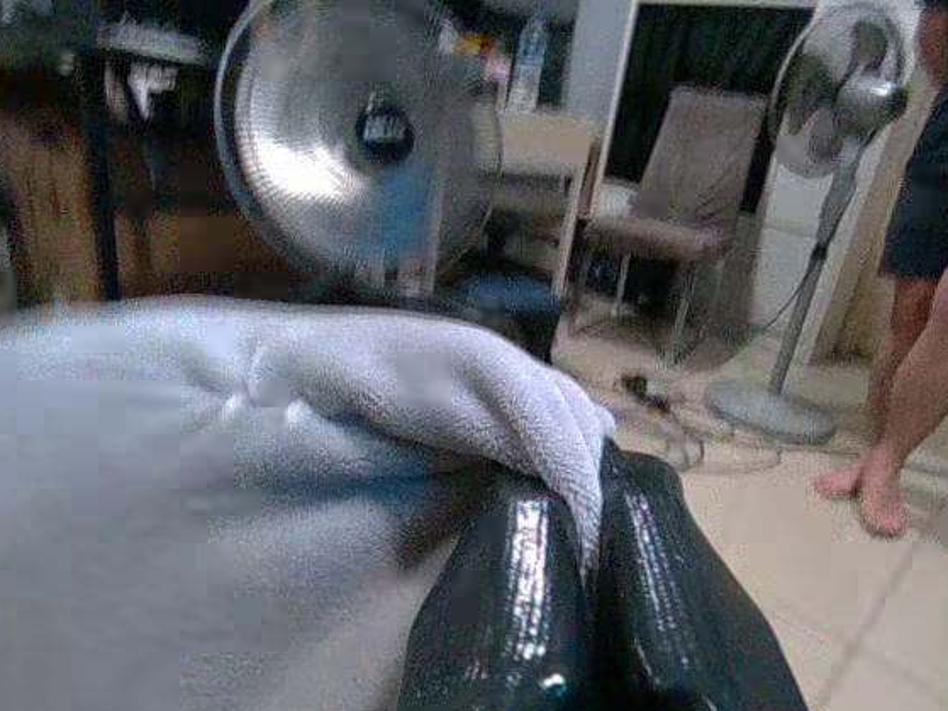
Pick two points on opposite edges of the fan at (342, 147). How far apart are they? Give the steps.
Physical span ≈ 42.6 cm
Edge pixels: (219, 147), (499, 147)
Span in pixels = 499 - 219 = 280 px
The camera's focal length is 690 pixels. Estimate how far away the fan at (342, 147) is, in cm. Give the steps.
Depth = focal length · physical span / span in pixels = 690 · 42.6 / 280 = 105.0 cm
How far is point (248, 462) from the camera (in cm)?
10.9
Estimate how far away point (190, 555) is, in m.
0.107
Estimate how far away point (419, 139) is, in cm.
103.0
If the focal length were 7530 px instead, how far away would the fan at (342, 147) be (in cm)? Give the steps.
Depth = focal length · physical span / span in pixels = 7530 · 42.6 / 280 = 1145.6 cm
